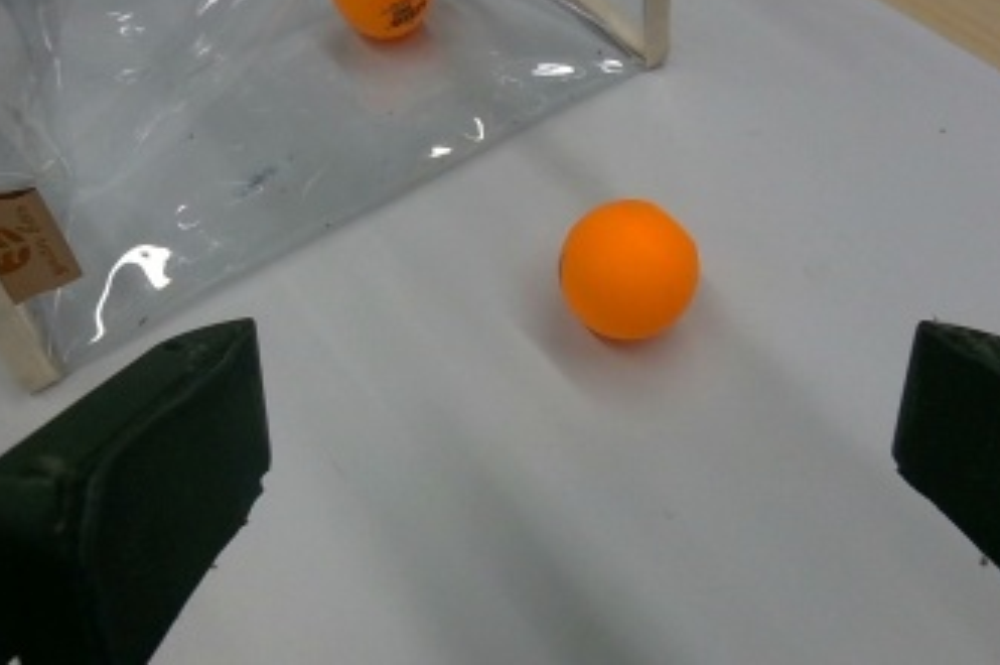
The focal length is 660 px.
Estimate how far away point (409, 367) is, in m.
0.20
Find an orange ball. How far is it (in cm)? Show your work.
Position in the image: (629, 255)
Edge pixels: (579, 221), (675, 317)
Apparent span = sqrt((675 - 579)^2 + (317 - 221)^2) = 136 px
Physical span ≈ 3.8 cm
Distance = focal length * physical span / apparent span = 660 * 3.8 / 136 = 18.4 cm
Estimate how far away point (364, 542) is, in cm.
16.9
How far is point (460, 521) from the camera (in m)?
0.17
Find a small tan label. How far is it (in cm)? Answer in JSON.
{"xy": [10, 228], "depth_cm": 16.5}
